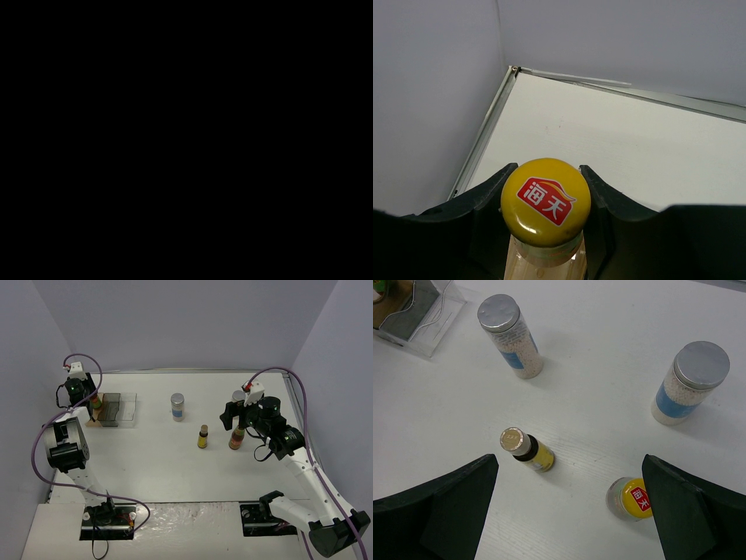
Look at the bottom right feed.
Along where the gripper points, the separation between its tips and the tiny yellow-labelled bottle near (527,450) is 8 centimetres.
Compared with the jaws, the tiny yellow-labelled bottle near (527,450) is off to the left.
